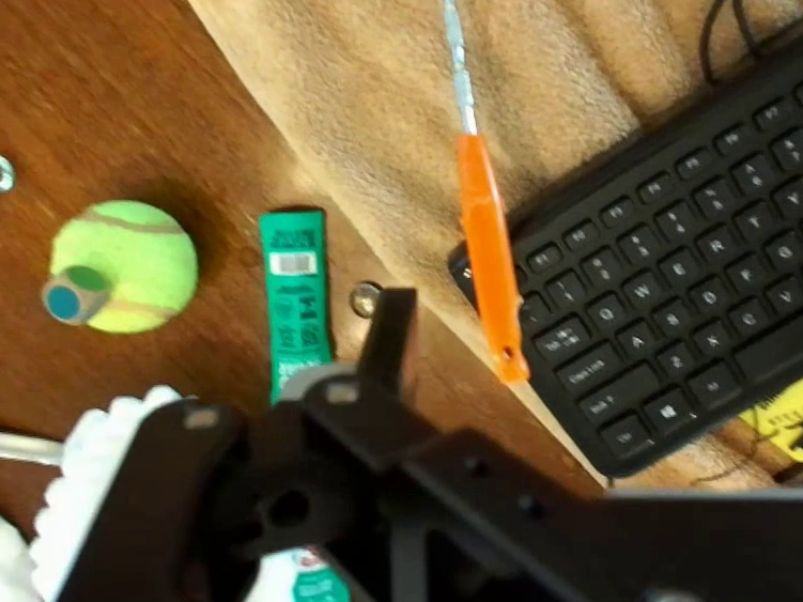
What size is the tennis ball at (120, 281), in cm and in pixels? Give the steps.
Actual size ~ 6.1 cm
Endpoints: (111, 331), (137, 202)
Apparent size = sqrt((137 - 111)**2 + (331 - 202)**2) = 132 px
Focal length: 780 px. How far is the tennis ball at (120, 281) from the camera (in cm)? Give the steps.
Distance = focal length * actual size / apparent size = 780 * 6.1 / 132 = 36.0 cm
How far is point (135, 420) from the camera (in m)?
0.394
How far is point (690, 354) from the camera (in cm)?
35.7
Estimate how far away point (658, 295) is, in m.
0.348
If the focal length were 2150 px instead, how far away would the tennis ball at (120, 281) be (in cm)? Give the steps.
Distance = focal length * actual size / apparent size = 2150 * 6.1 / 132 = 99.4 cm
